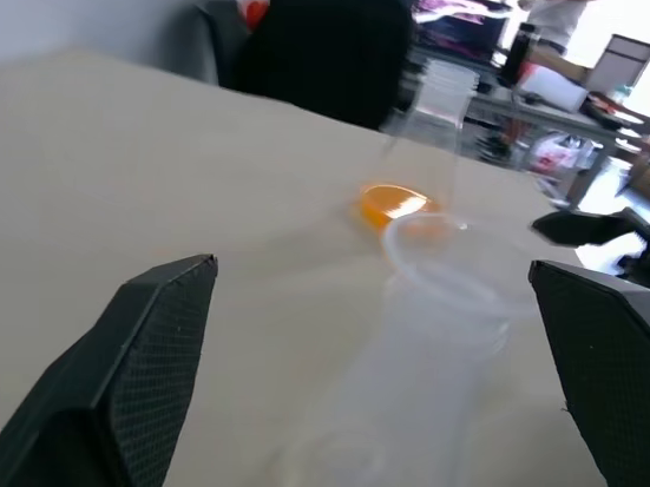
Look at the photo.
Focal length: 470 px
**Question:** For the spot at pixel (341, 205) and the spot at pixel (611, 309), which is farther from the camera?
Options: the spot at pixel (341, 205) | the spot at pixel (611, 309)
**Answer:** the spot at pixel (341, 205)

**Question:** I need the actual distance from the spot at pixel (150, 478) to the spot at pixel (582, 353), not the on-screen one.
Options: 0.044 m | 0.073 m | 0.200 m | 0.121 m
**Answer:** 0.073 m

**Question:** Looking at this photo, is the spot at pixel (140, 451) farther from the camera than the spot at pixel (578, 223)?
Options: No | Yes
**Answer:** No

**Question:** Can you tell how far the spot at pixel (150, 478) is from the camera?
Options: 0.068 m | 0.017 m | 0.027 m | 0.043 m
**Answer:** 0.068 m

**Question:** How far is the spot at pixel (582, 353) from where the picture was taken?
Options: 0.041 m | 0.154 m | 0.021 m | 0.079 m
**Answer:** 0.079 m

**Question:** How far is the spot at pixel (610, 376) from me, looking through this camera?
Options: 0.026 m | 0.071 m | 0.043 m
**Answer:** 0.071 m

